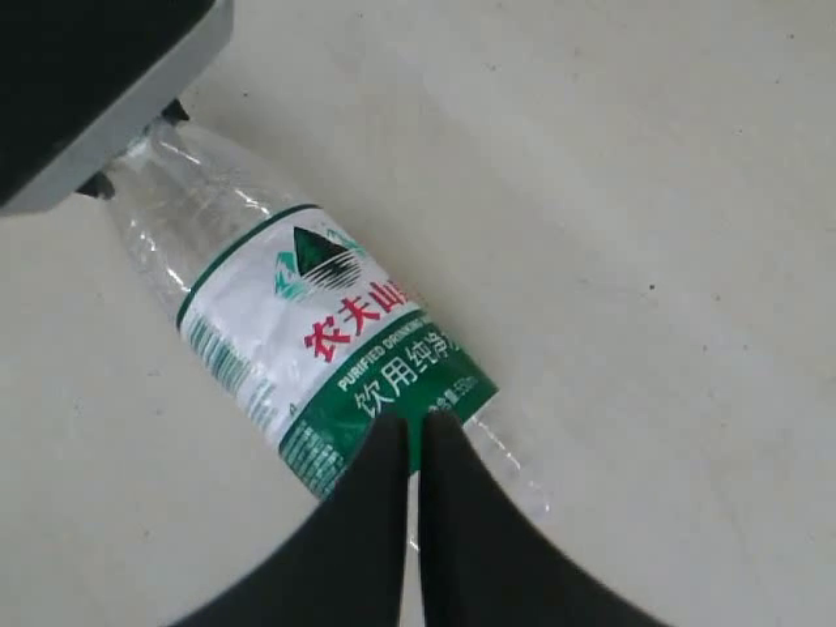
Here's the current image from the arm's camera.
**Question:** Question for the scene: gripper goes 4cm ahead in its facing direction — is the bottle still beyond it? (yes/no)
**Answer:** Yes

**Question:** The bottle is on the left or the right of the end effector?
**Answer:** Left

